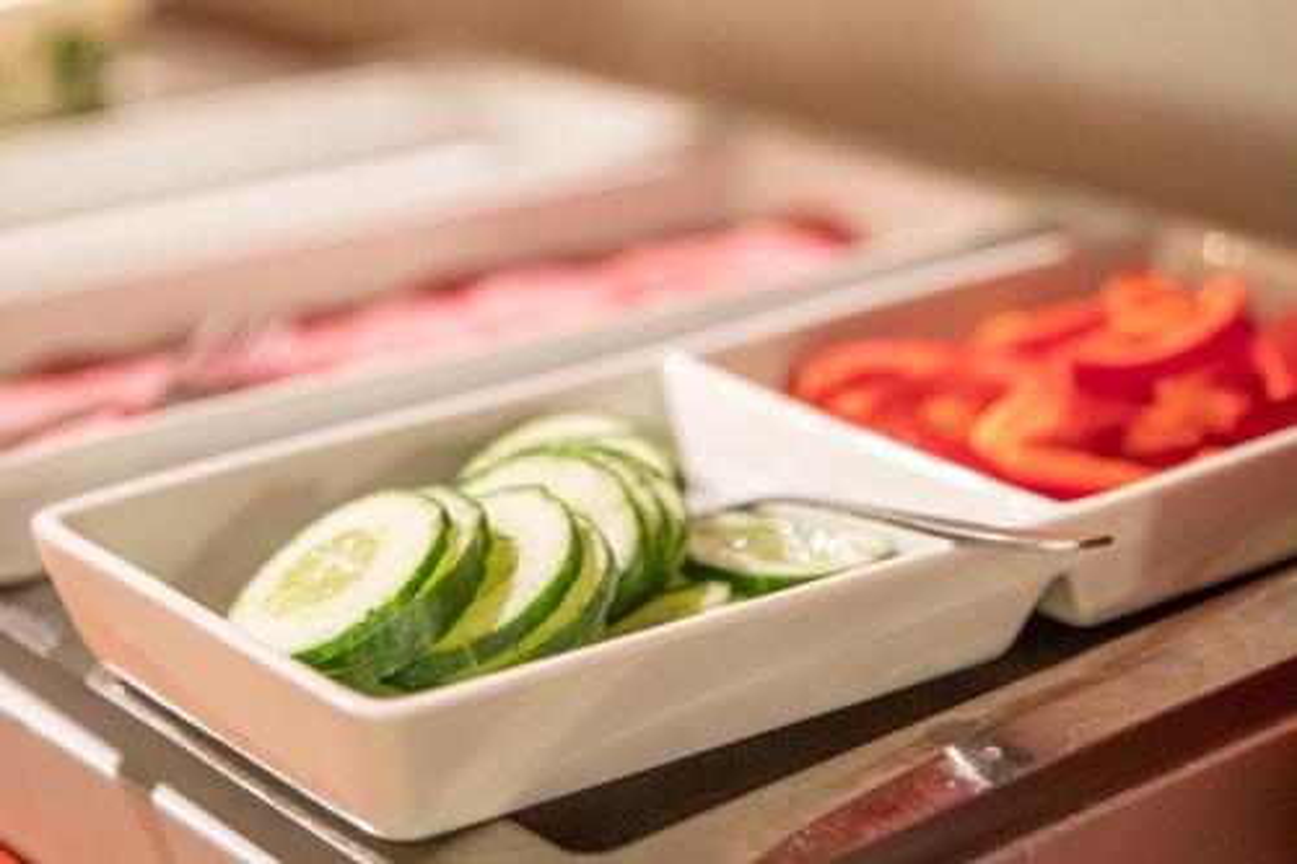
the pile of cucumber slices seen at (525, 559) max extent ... 13.7 cm.
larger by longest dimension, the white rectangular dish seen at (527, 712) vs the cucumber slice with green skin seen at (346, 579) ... The white rectangular dish.
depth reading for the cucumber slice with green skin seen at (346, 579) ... 67.7 cm.
